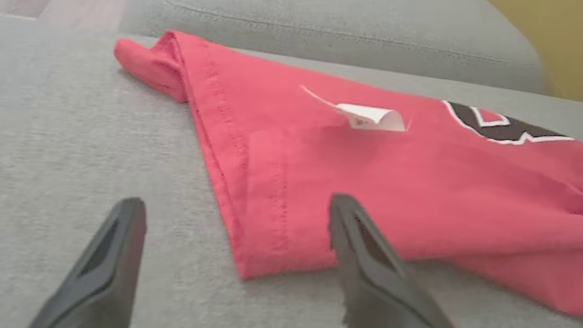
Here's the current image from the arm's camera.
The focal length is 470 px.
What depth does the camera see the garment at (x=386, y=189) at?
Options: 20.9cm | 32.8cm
20.9cm
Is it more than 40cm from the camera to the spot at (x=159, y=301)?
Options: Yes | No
No
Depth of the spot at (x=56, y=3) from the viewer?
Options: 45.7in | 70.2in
45.7in
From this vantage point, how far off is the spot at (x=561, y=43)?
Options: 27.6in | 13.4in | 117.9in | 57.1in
27.6in
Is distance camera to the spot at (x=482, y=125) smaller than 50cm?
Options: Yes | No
Yes
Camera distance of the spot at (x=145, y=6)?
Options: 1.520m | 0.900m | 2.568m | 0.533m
0.533m
